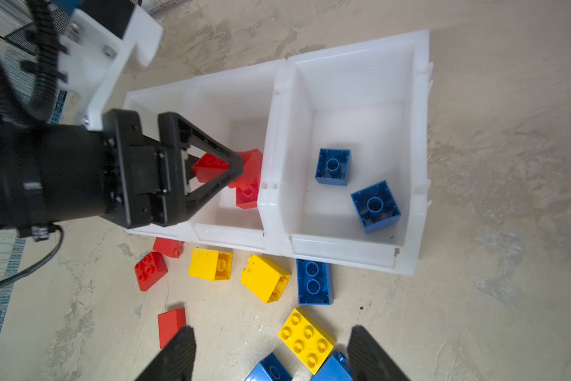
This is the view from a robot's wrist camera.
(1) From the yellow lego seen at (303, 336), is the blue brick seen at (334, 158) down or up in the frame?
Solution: up
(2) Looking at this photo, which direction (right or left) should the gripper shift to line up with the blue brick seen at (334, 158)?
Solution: right
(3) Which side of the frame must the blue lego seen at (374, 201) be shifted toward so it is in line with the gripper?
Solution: left
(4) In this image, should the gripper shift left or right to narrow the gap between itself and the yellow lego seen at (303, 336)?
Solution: right
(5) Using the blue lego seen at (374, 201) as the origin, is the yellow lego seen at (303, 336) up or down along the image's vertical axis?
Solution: down
